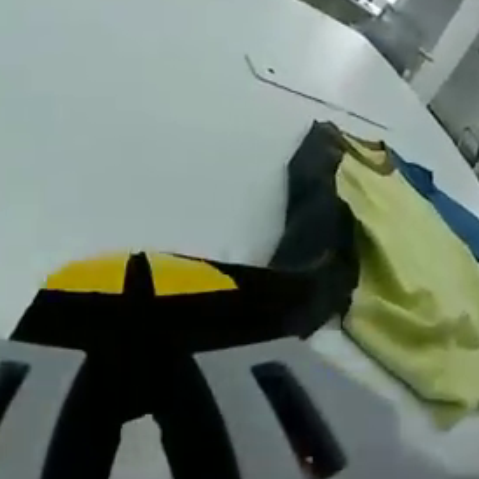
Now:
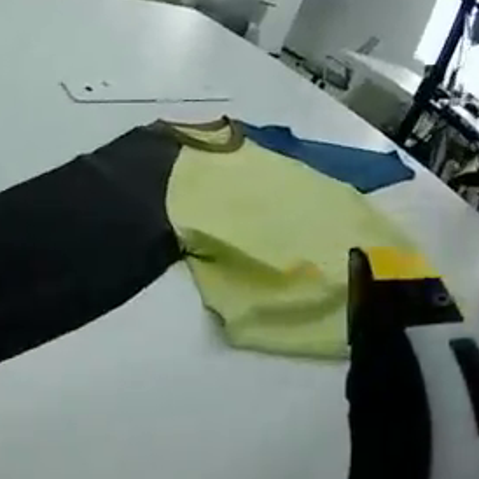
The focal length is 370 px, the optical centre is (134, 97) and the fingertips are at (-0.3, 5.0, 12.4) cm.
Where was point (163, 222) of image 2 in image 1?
[325, 206]
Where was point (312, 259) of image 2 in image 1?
[431, 291]
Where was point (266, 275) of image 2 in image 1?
[393, 287]
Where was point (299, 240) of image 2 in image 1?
[424, 271]
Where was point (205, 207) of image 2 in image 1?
[357, 209]
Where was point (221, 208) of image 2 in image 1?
[369, 216]
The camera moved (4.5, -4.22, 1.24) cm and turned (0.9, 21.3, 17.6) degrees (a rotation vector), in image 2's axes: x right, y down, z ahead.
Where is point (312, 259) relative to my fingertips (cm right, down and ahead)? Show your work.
In image 1: (431, 291)
Lens distortion: large, but it has little effect on this depth
Corrected for the turn = (431, 291) rotated by (-0.9, -21.3, -17.6) degrees = (287, 197)
Parallax in y = 197 - 259 = -62 px
Pixels from centre = 197 - 97 = 100 px
Depth = (focal length × move down - pixels from centre × move ahead) / parallax = (370 × (-4.22) - 100 × 1.24) / (-62) = (-1561.4 - 124) / (-62) = -1685.4 / (-62) = 27.2 cm
Right of the camera ≈ 15.4 cm
Down from the camera ≈ 14.1 cm
From the fingertips = (right, down, depth) - fingertips = (15.4, 14.1, 27.2) - (-0.3, 5.0, 12.4) = (15.7, 9.1, 14.8) cm
Between the fingers? no
